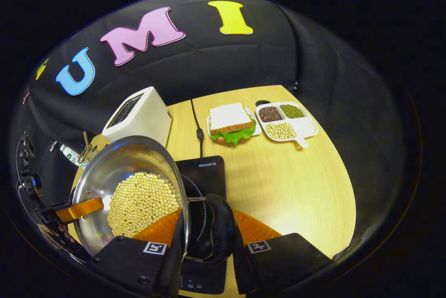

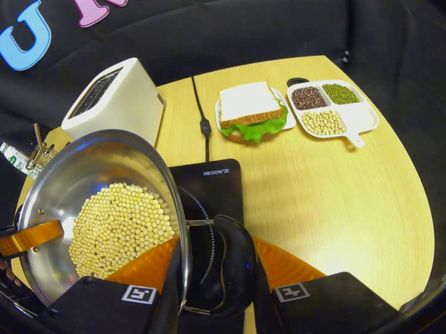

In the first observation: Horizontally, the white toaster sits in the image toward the left.
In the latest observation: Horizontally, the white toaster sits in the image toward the left.
